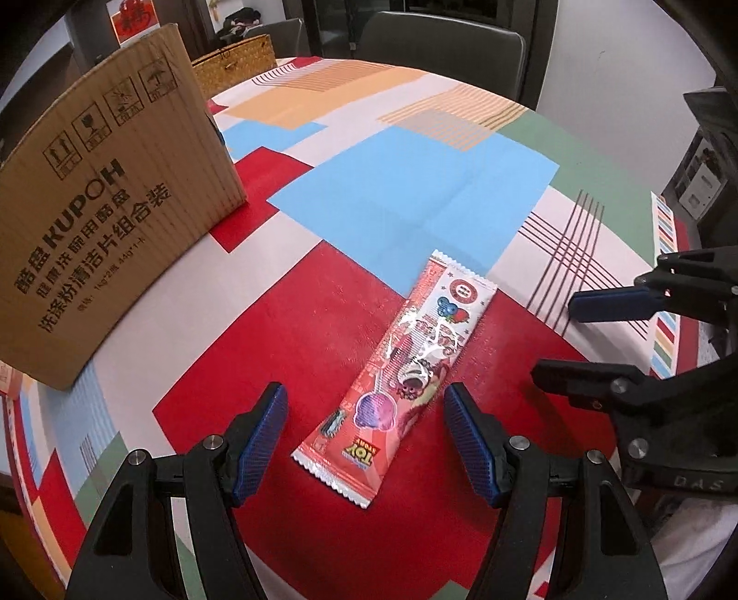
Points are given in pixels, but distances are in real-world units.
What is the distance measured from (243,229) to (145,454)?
0.522 ft

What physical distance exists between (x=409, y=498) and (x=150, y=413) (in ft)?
0.498

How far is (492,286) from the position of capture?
14.0 cm

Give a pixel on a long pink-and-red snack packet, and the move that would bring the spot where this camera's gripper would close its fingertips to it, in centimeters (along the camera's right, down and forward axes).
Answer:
[406,374], offset (1.8, -0.9, -1.2)

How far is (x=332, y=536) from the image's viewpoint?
0.323 feet

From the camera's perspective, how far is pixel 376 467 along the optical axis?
0.106m

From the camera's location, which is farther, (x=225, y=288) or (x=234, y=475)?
(x=225, y=288)

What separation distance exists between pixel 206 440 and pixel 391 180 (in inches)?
7.65

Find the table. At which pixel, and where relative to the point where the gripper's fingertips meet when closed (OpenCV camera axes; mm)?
(415, 194), offset (35, -118, 53)

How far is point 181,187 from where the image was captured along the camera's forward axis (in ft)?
0.451

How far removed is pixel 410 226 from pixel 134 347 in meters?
0.203

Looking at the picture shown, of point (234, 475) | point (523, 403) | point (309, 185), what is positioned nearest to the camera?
point (234, 475)

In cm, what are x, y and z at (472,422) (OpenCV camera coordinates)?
(3.6, 3.7, 8.7)

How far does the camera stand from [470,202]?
178 mm

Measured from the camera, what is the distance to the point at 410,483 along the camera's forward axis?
108 millimetres

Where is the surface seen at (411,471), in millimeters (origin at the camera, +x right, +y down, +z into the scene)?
(20, 69, 111)

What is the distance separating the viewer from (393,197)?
183 mm

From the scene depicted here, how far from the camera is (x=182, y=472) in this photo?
0.206 feet

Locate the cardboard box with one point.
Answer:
(101, 180)

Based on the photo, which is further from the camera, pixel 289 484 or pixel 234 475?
pixel 289 484
